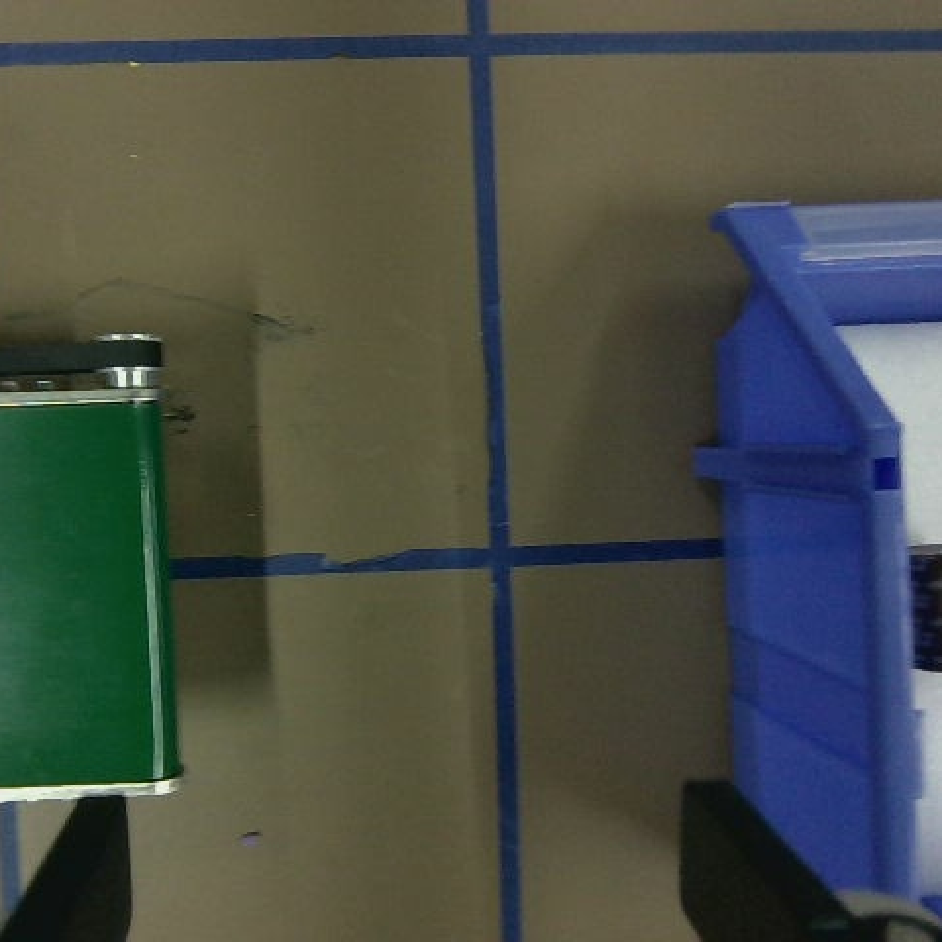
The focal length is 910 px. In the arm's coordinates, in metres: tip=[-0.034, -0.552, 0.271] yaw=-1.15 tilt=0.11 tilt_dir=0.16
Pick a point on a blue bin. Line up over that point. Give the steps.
Blue bin: pixel (807, 456)
Spot straight below the gripper: (342, 605)
Gap right in the image ~ 0.171 m
Gap up in the image ~ 0.065 m
Image right, in the arm's axes = (cos(yaw), sin(yaw)) = (cos(-1.15), sin(-1.15)) = (0.408, -0.913)
Image up, in the arm's axes = (-sin(yaw), cos(yaw)) = (0.913, 0.408)
Move = gap right * image right + gap up * image up = 0.171 * (0.408, -0.913) + 0.065 * (0.913, 0.408) = (0.129, -0.130) m
Target = tip + move = (-0.034, -0.552) + (0.129, -0.130) = (0.095, -0.682) m
Length of the move = sqrt(0.129**2 + (-0.130)**2) = 0.183 m
Lined up before moving (within 0.02 m)? 0.183 >= 0.02, so no
